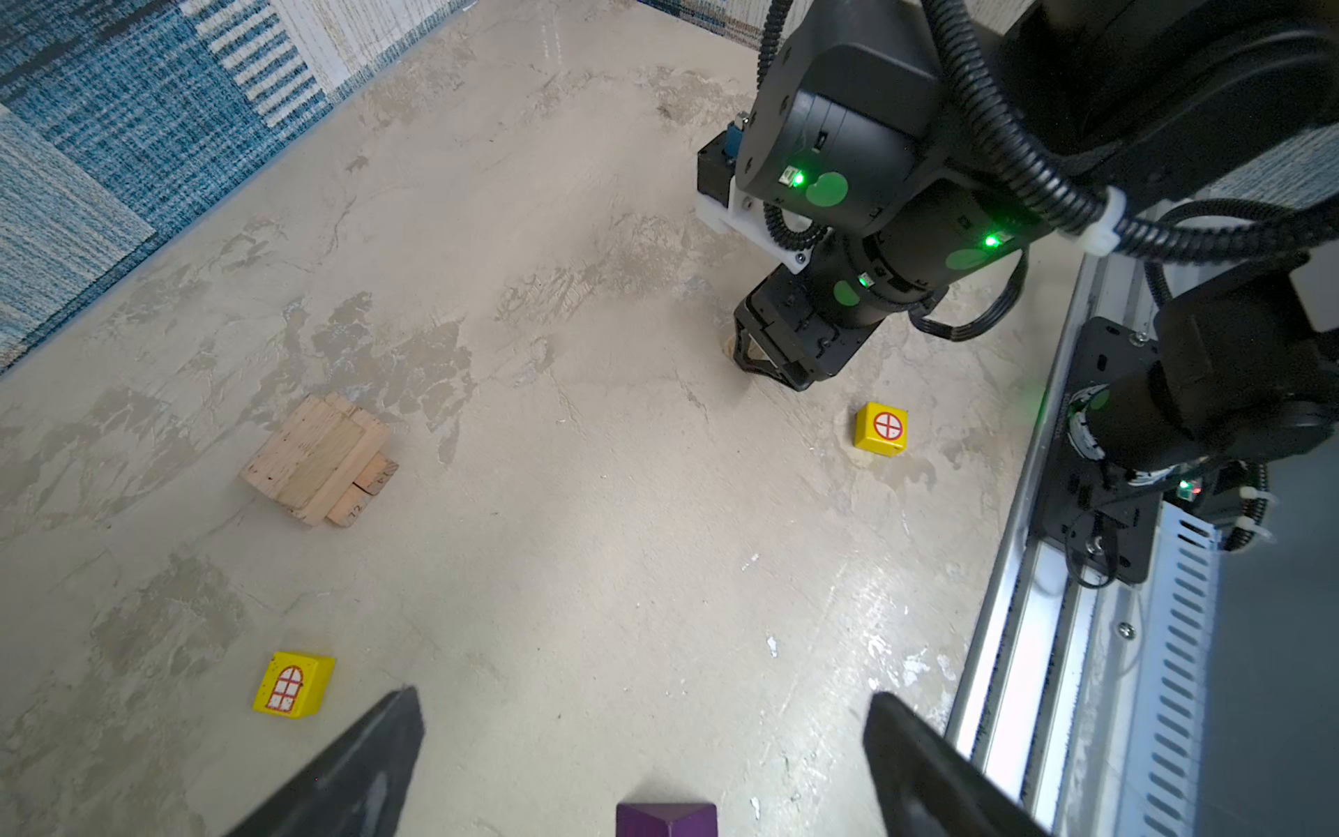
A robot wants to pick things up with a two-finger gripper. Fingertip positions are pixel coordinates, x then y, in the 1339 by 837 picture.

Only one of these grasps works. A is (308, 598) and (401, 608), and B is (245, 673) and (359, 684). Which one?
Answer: B

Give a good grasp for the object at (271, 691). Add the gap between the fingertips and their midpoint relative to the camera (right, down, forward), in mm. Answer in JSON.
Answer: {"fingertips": [[256, 675], [347, 687]], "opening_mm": 58, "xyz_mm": [-210, 161, 290]}

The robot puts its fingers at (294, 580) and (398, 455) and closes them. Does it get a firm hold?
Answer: No

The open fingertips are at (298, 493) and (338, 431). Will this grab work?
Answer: No

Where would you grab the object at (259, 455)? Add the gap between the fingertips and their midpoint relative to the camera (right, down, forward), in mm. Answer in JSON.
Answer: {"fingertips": [[265, 513], [374, 411]], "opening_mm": 87, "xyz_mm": [-216, 36, 317]}

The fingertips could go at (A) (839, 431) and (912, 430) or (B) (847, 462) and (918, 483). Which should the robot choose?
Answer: A

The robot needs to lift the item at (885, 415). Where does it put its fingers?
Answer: [[842, 423], [911, 442]]

